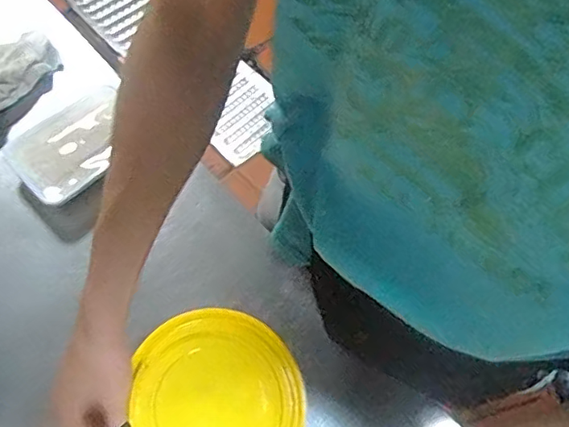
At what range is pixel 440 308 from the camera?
358 mm

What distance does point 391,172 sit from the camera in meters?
0.336

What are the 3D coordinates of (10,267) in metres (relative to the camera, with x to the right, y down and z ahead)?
(-0.312, 0.061, 0.600)

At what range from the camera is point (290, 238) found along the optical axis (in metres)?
0.502

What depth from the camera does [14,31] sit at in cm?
78.4

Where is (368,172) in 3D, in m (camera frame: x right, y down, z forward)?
(0.053, -0.026, 0.352)

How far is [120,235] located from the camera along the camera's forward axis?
0.412 m

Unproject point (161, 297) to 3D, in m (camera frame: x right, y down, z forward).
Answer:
(-0.137, 0.093, 0.598)

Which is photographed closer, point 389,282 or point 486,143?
point 486,143

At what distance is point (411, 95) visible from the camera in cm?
27.6

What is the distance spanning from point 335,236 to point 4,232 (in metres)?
0.424

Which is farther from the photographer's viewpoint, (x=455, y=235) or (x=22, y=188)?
(x=22, y=188)

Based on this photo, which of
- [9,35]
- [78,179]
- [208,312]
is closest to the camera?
[208,312]

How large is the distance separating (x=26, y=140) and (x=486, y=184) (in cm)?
54.3

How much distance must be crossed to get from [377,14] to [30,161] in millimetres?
508

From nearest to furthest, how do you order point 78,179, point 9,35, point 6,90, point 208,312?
point 208,312 < point 78,179 < point 6,90 < point 9,35

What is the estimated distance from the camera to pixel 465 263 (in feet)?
1.082

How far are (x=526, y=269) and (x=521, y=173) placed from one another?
5.7cm

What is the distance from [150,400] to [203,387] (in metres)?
0.048

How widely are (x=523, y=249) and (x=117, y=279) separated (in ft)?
0.947

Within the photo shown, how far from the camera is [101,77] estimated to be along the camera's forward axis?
2.549 feet

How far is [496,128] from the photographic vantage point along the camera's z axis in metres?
0.257

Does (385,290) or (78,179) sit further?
(78,179)
